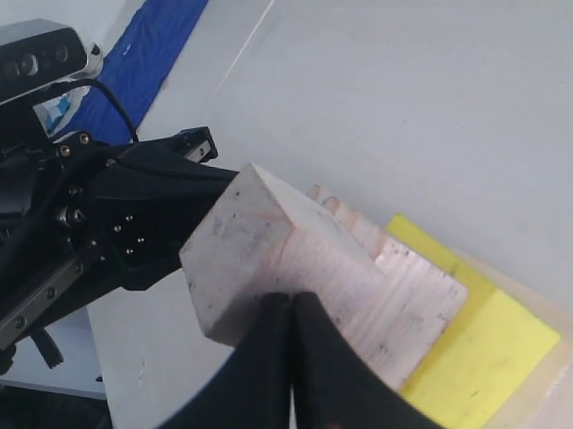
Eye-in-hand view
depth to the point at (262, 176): 13.9 centimeters.
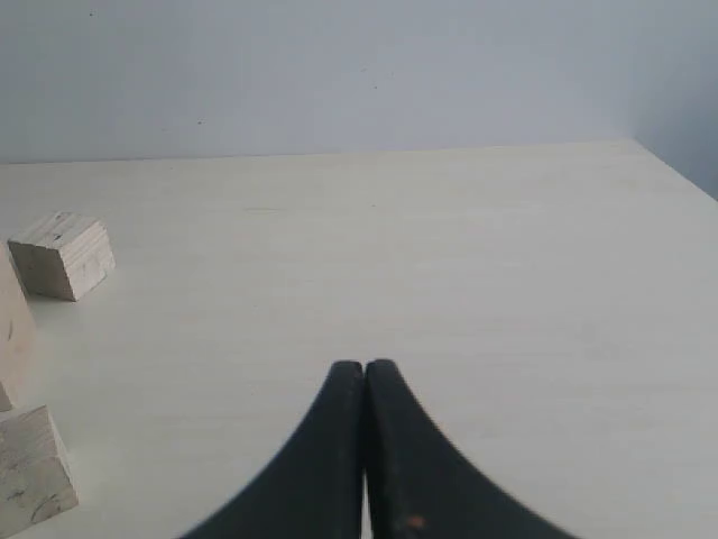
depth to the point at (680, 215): 55.8 centimeters.
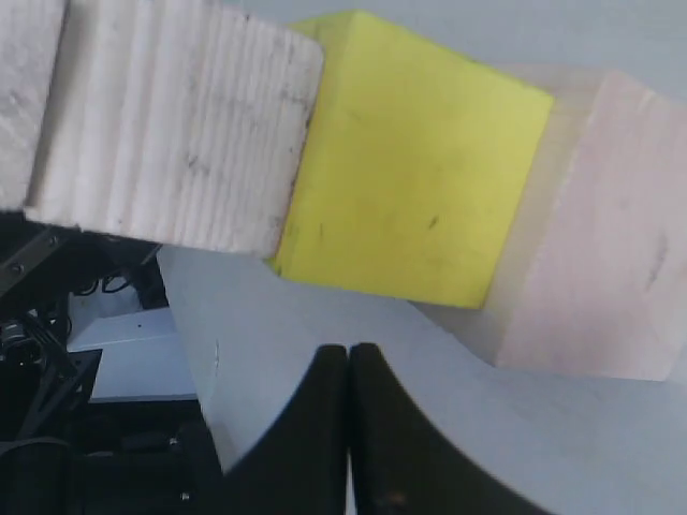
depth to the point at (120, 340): 127.7 centimeters.
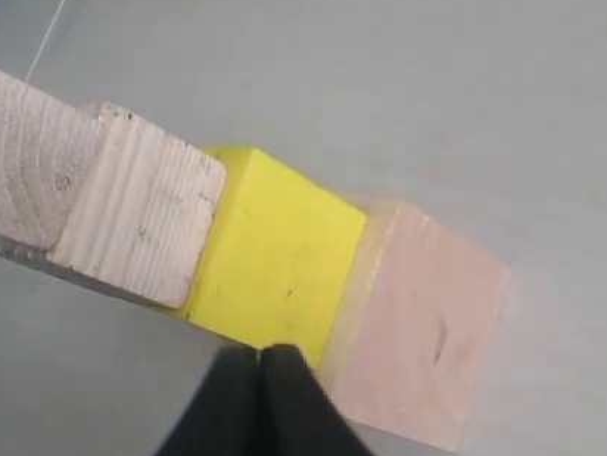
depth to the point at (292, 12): 50.0 centimeters.
